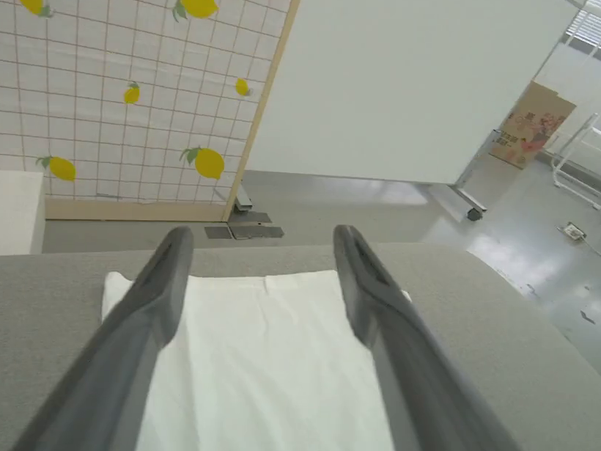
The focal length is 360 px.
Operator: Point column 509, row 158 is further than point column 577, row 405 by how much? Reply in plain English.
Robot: The front-to-back separation from point column 577, row 405 back to point column 509, row 158 is 2.032 m.
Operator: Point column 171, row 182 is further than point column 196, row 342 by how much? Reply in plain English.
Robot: The front-to-back separation from point column 196, row 342 back to point column 171, row 182 is 0.529 m.
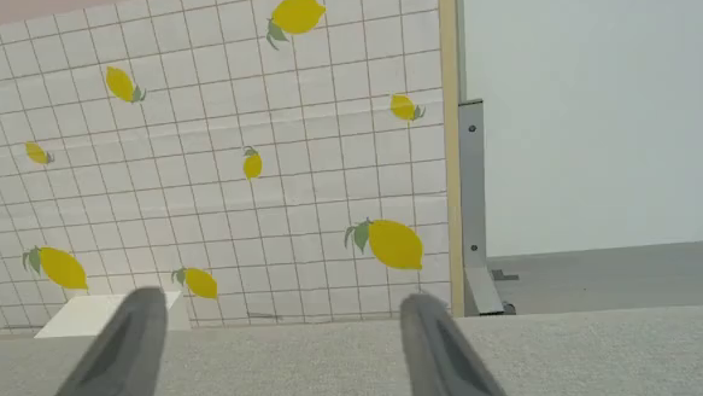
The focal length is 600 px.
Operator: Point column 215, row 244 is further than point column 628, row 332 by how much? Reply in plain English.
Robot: The front-to-back separation from point column 628, row 332 back to point column 215, row 244 is 0.524 m.
